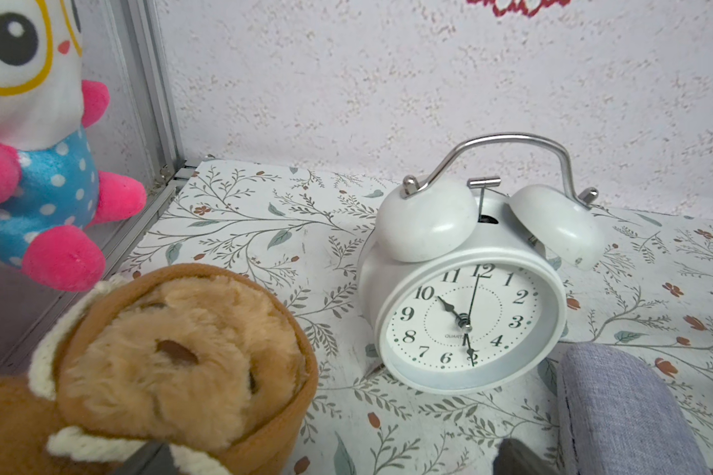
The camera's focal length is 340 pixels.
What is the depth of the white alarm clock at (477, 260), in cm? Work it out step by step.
Actual size ~ 10.3 cm
Opposite edges: (379, 212), (566, 305)
Size in pixels = sqrt((566 - 379)**2 + (305 - 212)**2) = 209 px
Depth = focal length * actual size / size in pixels = 340 * 10.3 / 209 = 16.8 cm
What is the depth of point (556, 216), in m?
0.148
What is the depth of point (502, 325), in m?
0.193
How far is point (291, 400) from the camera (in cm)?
15.1
